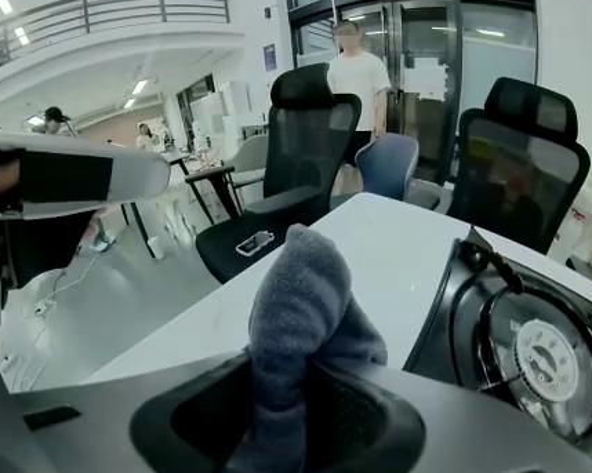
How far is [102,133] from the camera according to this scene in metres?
3.622

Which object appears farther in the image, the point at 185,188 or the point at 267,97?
the point at 267,97

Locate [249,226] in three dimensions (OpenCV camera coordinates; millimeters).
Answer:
(-229, -48, 1004)

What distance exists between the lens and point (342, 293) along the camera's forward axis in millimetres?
99

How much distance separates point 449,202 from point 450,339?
284.9 cm

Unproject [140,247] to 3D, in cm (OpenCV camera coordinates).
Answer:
(-160.8, 9.3, 183.2)

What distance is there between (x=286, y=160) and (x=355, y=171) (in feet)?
4.606

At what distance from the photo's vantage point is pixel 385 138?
1145 mm

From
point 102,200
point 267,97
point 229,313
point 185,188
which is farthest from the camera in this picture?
point 267,97

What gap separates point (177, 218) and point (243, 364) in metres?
2.263

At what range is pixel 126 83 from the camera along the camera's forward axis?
10.450 ft

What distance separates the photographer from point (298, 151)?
0.892 m

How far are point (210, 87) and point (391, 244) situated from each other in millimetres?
6036

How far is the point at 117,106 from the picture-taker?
3773 millimetres

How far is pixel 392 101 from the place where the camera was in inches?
100.17

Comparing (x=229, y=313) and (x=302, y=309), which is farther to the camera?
(x=229, y=313)

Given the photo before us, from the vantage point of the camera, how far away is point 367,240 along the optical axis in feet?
1.165

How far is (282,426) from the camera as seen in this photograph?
7.8 cm

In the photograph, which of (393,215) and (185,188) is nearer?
(393,215)

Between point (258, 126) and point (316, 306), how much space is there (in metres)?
4.548

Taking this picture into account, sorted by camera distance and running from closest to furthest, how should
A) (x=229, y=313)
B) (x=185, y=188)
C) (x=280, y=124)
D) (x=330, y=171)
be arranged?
(x=229, y=313)
(x=330, y=171)
(x=280, y=124)
(x=185, y=188)

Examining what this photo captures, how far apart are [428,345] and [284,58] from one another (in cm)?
426.5

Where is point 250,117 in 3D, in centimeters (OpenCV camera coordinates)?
(-93.9, -254.9, 409.9)
